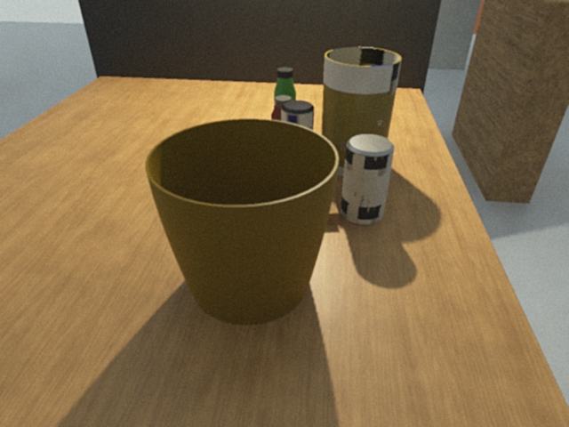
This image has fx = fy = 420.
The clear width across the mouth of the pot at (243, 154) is 7.5 inches.
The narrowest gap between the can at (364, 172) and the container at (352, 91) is 3.1 inches.
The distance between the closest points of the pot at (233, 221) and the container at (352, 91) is 8.0 inches.
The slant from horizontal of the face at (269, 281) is 81 degrees.
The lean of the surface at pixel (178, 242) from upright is 8 degrees.
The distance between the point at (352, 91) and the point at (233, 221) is 15.3 inches.
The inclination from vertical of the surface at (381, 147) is 88 degrees.
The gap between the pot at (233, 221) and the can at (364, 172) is 3.6 inches.
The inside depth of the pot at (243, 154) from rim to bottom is 6.8 inches.
